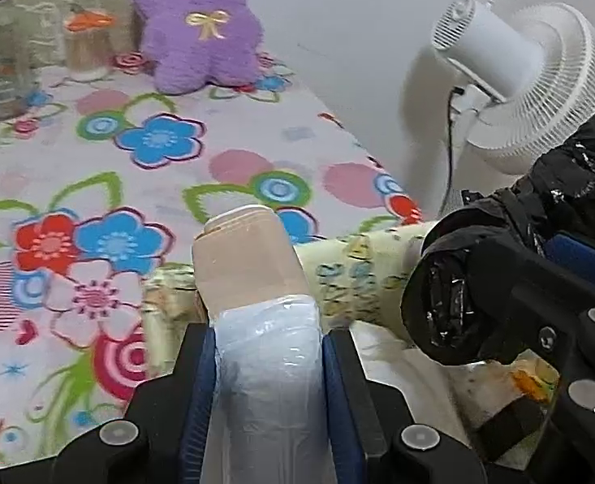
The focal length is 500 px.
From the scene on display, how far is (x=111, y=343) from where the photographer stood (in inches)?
10.74

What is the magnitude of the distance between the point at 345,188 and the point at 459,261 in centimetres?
28.2

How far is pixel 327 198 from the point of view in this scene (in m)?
0.395

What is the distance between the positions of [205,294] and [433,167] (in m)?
0.936

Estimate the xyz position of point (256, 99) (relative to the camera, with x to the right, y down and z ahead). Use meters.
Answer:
(-0.042, -0.150, 0.511)

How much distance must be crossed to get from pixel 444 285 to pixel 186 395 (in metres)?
0.078

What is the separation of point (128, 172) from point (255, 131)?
12.8cm

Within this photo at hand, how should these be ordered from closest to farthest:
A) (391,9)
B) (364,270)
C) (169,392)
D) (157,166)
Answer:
(169,392), (364,270), (157,166), (391,9)

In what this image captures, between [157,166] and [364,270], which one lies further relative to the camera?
[157,166]

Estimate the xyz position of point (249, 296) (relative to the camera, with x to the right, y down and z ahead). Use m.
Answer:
(-0.012, 0.014, 0.126)

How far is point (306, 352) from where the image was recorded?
0.117 m

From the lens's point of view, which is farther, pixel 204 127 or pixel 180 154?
pixel 204 127

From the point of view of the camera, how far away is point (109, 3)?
0.543 meters

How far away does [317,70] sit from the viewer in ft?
2.416

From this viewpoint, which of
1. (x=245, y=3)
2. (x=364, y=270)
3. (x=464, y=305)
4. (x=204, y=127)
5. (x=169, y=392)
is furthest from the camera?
(x=245, y=3)

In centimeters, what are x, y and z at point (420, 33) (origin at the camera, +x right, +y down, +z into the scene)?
(21.0, -34.3, 76.6)

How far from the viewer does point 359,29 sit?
2.353 feet

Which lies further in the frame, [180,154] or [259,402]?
[180,154]

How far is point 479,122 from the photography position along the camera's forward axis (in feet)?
2.359

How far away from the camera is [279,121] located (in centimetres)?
47.9

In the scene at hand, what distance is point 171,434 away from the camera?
7.9cm

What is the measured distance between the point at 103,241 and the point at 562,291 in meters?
0.307

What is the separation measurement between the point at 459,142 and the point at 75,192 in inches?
22.64
